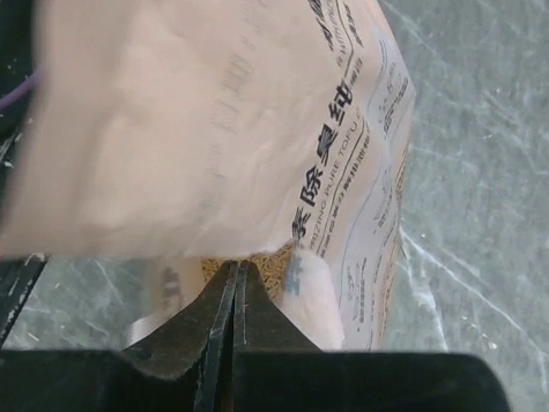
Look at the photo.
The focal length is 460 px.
Point (369, 343) sits 22 centimeters from the camera.
From where the picture was taken, point (428, 96) is about 37 centimeters away.
Of point (5, 377) and point (290, 336), the one sitting further away is point (290, 336).
Seen from the camera, point (361, 148) lies at a depth of 17 centimeters.
Measured from the camera, the farther of point (242, 60) and point (391, 356) is point (242, 60).
In the real scene, point (242, 60) and point (5, 377) are separated by 8 centimeters, point to point.
A straight line from point (369, 343) to point (290, 336) would be 15 centimeters long.
